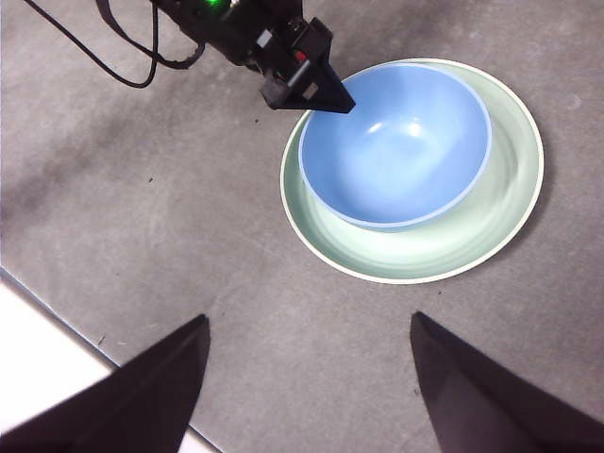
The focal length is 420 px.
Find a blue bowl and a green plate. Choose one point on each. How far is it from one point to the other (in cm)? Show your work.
Blue bowl: pixel (391, 164), depth ≈ 36.2 cm
Green plate: pixel (445, 245), depth ≈ 32.2 cm
Gap across the image ≈ 7.5 cm
Depth gap = 36.2 − 32.2 = 4.0 cm
Straight-line distance = √(gap across the image² + depth gap²) = √(7.5² + 4.0²) = 8.5 cm
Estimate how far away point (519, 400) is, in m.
0.077
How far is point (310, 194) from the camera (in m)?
0.364
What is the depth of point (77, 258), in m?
0.415
